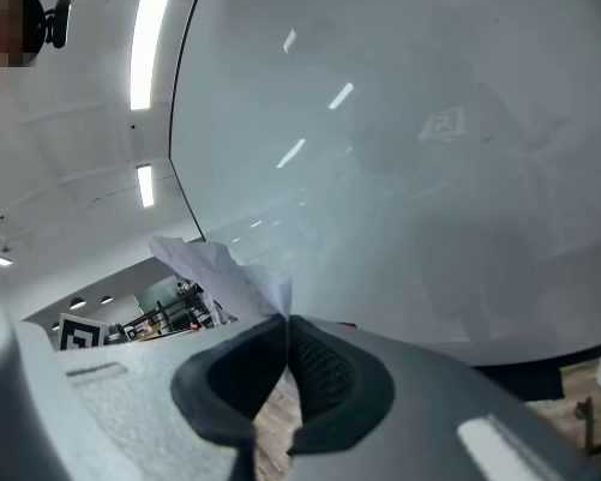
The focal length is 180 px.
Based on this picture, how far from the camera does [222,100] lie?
0.276 metres

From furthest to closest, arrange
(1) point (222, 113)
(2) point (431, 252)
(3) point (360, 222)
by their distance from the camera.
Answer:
1. (1) point (222, 113)
2. (3) point (360, 222)
3. (2) point (431, 252)

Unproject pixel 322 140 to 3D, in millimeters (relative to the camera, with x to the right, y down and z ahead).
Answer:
(26, -113, 189)

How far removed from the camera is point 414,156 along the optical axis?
13.6 cm

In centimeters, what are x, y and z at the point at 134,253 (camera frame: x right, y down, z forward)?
(-359.3, 36.3, 308.1)

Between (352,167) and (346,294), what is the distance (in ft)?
0.600

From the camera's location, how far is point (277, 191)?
0.908ft

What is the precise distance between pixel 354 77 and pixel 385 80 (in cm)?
3.2

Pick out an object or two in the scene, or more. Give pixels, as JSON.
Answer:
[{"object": "paper", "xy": [218, 268]}]

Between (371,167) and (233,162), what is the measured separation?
0.280m

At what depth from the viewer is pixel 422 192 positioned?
0.145 metres

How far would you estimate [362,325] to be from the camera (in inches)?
10.80

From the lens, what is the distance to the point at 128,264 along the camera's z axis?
2.986 m

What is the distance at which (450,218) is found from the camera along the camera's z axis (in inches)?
5.40

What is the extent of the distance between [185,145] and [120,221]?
163.23 inches

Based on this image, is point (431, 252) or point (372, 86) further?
point (431, 252)

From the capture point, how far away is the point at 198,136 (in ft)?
1.328

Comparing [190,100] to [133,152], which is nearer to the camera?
[190,100]
